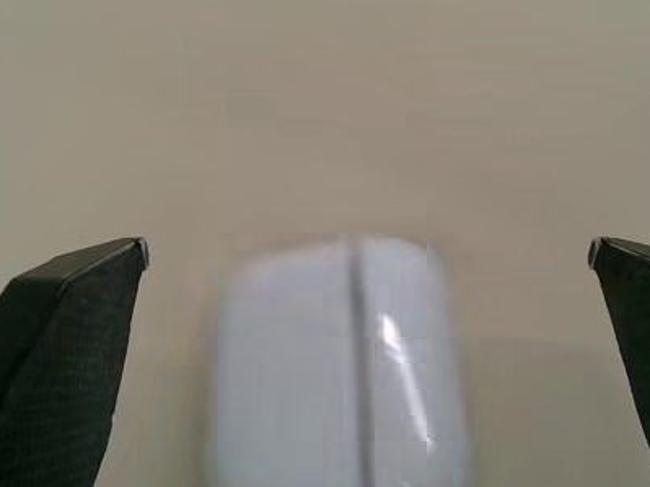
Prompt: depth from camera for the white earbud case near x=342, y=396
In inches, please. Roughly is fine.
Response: 4 in

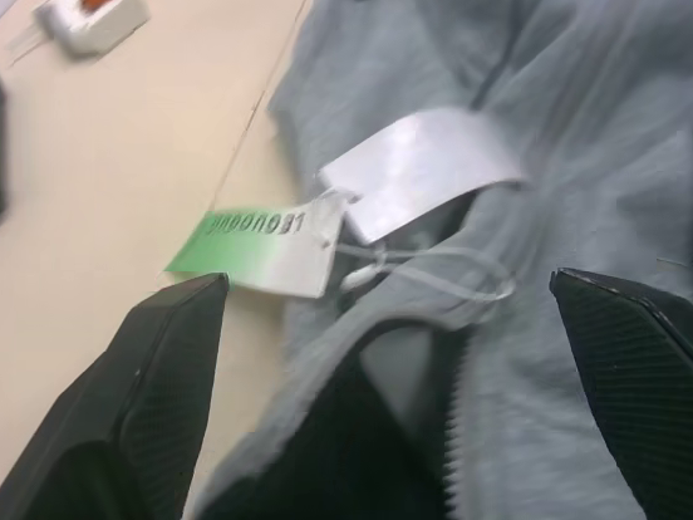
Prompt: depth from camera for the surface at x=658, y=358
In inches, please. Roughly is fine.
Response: 3 in

